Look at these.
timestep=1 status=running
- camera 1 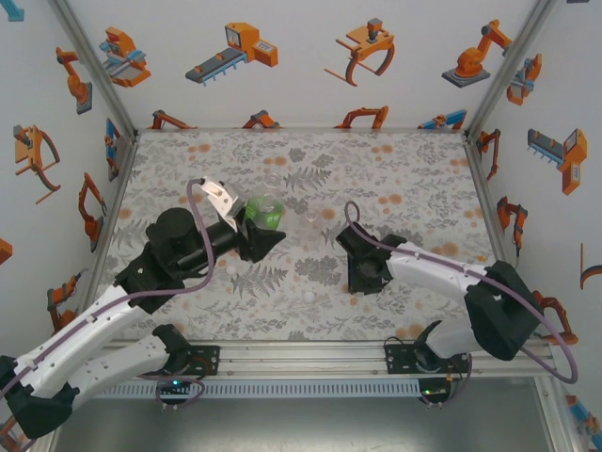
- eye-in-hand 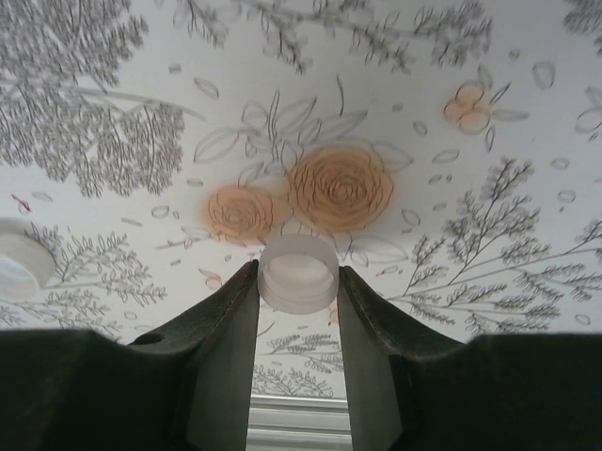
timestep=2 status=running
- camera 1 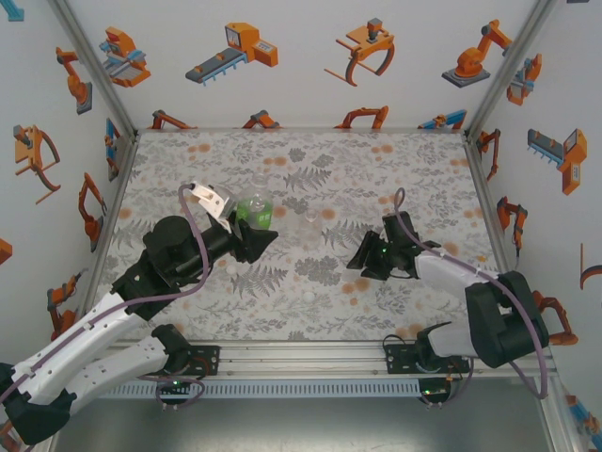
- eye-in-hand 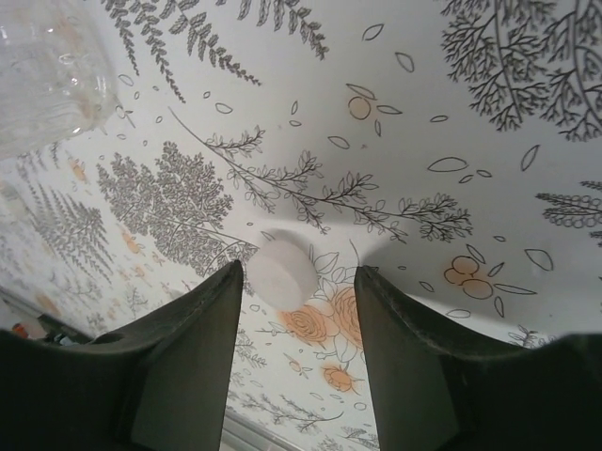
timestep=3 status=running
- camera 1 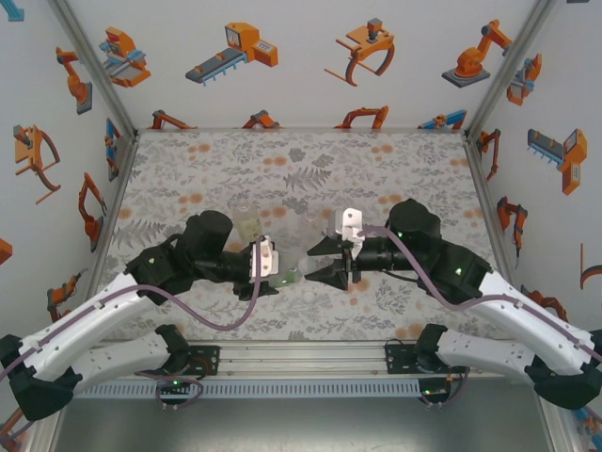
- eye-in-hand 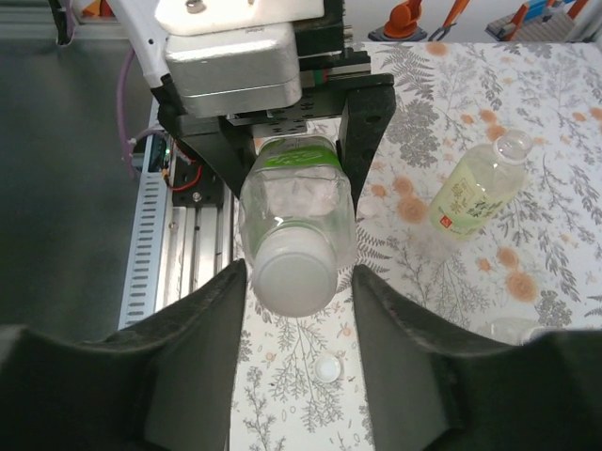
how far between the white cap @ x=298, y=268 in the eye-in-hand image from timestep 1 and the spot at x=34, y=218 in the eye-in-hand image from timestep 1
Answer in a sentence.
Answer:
I get 11.7 centimeters.
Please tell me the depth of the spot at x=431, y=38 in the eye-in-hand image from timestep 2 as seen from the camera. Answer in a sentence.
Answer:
It's roughly 9.5 centimeters from the lens.
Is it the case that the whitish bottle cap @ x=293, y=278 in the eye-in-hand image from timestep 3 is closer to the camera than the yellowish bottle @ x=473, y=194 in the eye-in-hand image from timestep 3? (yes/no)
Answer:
yes
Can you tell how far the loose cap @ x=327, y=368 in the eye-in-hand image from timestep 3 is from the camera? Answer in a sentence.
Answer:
The loose cap @ x=327, y=368 in the eye-in-hand image from timestep 3 sits about 42.5 centimeters away.
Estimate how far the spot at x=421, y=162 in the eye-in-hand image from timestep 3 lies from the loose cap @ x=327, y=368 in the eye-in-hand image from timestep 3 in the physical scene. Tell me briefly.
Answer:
About 34.0 centimeters.
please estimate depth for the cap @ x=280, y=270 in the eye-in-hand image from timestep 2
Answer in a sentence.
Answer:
It's roughly 16.4 centimeters from the lens.
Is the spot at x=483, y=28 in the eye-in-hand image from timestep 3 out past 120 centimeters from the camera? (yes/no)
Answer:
no
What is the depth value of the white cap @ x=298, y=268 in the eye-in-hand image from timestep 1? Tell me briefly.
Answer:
Close to 14.2 centimeters.
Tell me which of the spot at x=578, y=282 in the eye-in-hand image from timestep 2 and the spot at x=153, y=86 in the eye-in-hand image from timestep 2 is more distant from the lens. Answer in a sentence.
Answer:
It would be the spot at x=153, y=86 in the eye-in-hand image from timestep 2.
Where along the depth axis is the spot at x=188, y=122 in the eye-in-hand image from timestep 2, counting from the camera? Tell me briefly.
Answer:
Around 16.2 centimeters.
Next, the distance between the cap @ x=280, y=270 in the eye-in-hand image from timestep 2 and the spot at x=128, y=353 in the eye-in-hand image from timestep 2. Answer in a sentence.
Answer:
I'd say 10.9 centimeters.
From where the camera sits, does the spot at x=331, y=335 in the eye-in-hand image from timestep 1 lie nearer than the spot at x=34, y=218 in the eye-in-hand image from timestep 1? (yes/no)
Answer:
no
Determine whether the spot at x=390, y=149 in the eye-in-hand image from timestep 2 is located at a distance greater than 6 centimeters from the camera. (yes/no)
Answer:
yes
